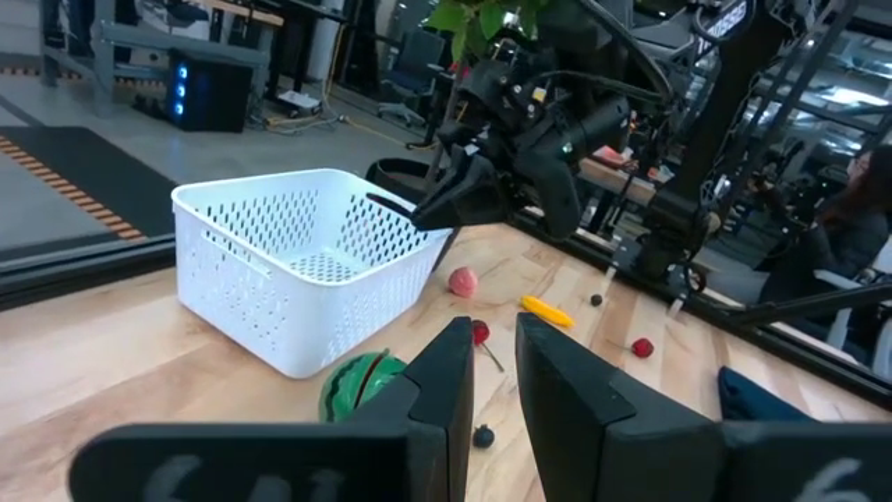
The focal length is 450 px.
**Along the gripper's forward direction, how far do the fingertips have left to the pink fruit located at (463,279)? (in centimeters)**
35.9 centimeters from the fingertips.

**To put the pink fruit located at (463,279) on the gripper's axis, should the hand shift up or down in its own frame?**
In gripper coordinates, the vertical direction toward the pink fruit located at (463,279) is down.

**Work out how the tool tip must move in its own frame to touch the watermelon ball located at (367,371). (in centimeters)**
Go 5.9 centimeters to the left, 9.8 centimeters down and 12.7 centimeters forward.

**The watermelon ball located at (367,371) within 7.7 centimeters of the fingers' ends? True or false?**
False.

